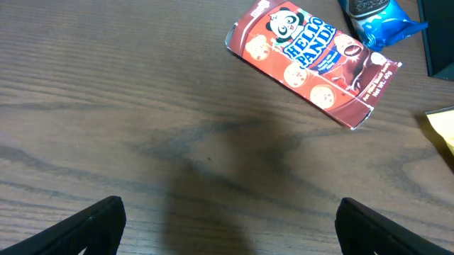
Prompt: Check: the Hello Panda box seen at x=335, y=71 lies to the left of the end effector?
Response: no

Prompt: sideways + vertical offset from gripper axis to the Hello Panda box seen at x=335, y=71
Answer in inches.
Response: right by 3.6 inches; up by 1.2 inches

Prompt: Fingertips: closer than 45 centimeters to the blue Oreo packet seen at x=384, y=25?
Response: yes

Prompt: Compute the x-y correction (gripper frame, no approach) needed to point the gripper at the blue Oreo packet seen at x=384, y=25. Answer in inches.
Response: right by 6.0 inches; up by 2.6 inches

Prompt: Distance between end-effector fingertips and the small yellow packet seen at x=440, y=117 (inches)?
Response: 9.0 inches

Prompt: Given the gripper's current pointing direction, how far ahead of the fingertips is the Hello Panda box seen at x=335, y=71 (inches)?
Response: 5.0 inches

